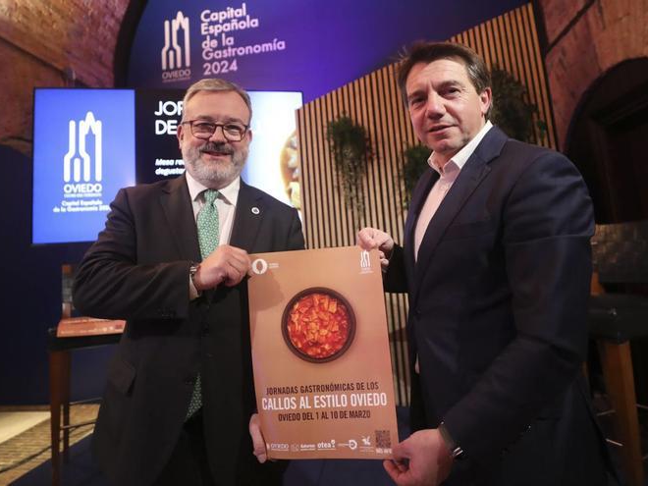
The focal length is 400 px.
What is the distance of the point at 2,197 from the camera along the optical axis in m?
4.40

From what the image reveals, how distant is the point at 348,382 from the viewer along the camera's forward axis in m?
1.00

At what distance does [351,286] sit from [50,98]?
13.3 feet

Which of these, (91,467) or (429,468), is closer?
(429,468)

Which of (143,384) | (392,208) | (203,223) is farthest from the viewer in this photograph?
(392,208)

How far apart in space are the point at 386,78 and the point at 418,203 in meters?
3.89

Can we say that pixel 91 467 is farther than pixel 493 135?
Yes

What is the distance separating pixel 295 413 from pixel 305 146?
4323 millimetres

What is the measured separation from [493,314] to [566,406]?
0.27m

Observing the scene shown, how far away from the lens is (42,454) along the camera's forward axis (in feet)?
10.4

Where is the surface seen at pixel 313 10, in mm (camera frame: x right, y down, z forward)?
(-144, -2980, 5179)

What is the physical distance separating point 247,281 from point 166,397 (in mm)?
384

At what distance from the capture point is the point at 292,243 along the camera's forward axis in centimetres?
135

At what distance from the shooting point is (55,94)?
369 cm

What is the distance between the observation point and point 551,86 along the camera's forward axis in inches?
155

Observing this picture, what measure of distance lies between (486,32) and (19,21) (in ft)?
15.5

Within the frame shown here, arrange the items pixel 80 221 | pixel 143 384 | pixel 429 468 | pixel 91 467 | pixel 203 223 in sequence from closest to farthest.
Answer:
pixel 429 468
pixel 143 384
pixel 203 223
pixel 91 467
pixel 80 221

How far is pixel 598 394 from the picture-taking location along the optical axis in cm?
394

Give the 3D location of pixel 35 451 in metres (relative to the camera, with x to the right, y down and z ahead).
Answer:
(-2.41, 1.74, 3.21)

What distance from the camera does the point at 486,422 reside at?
0.82 m

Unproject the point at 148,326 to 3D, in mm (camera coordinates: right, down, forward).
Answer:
(-503, 239, 1123)

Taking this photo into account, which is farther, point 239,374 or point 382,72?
point 382,72

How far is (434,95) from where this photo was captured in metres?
1.15
